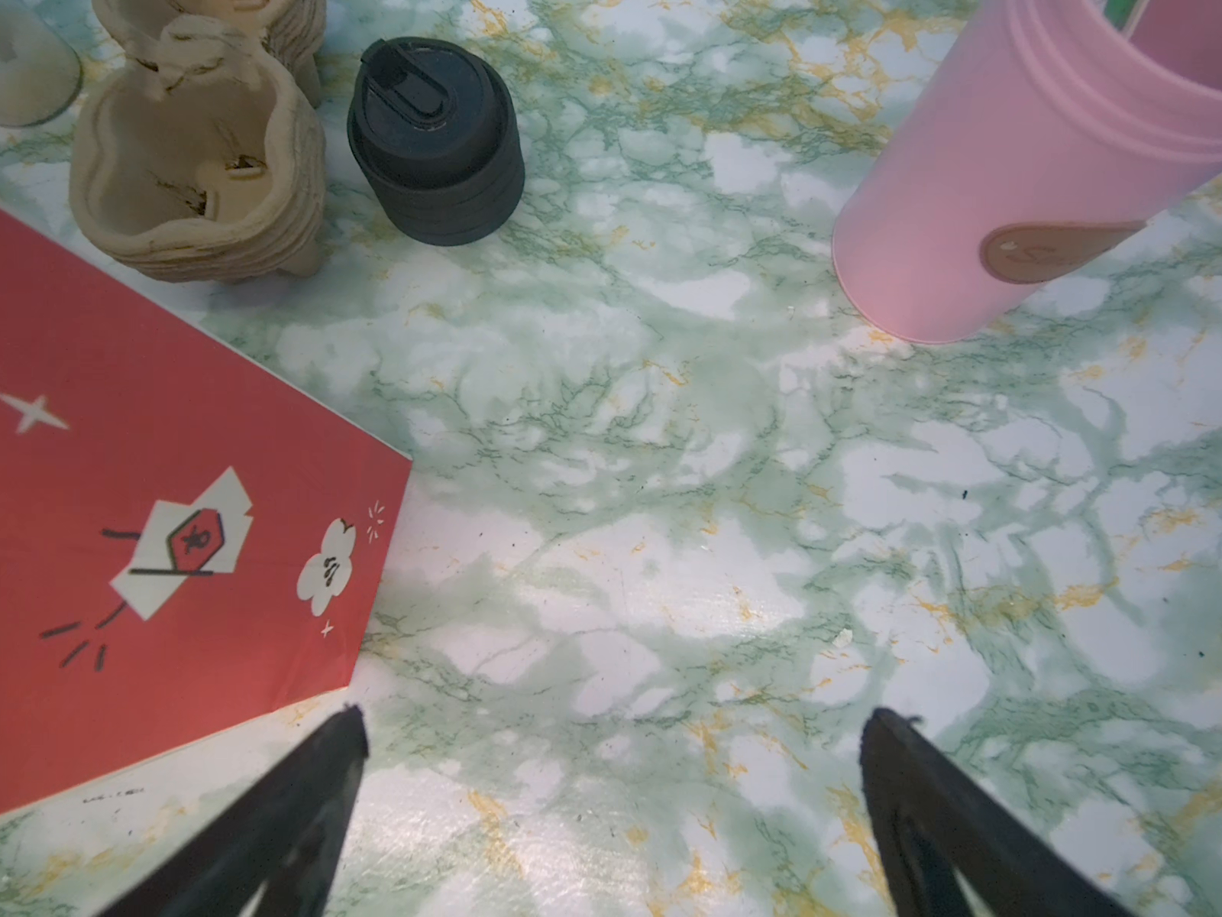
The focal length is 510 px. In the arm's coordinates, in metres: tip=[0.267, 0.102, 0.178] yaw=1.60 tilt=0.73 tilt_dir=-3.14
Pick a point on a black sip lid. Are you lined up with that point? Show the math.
Black sip lid: at (434, 125)
Going straight down, the gripper lands at: (596, 646)
Gap right in the picture ≈ -0.083 m
Gap up in the picture ≈ 0.238 m
Picture right, in the arm's axes = (cos(yaw), sin(yaw)) = (cos(1.60), sin(1.60)) = (-0.029, 1.000)
Picture up, in the arm's axes = (-sin(yaw), cos(yaw)) = (-1.000, -0.029)
Move = gap right × picture right + gap up × picture up = -0.083 × (-0.029, 1.000) + 0.238 × (-1.000, -0.029) = (-0.236, -0.090) m
Goal = tip + move = (0.267, 0.102) + (-0.236, -0.090) = (0.031, 0.012) m
Length of the move = √((-0.236)² + (-0.090)²) = 0.253 m
Lined up (within 0.02 m)? 0.253 ≥ 0.02, so no
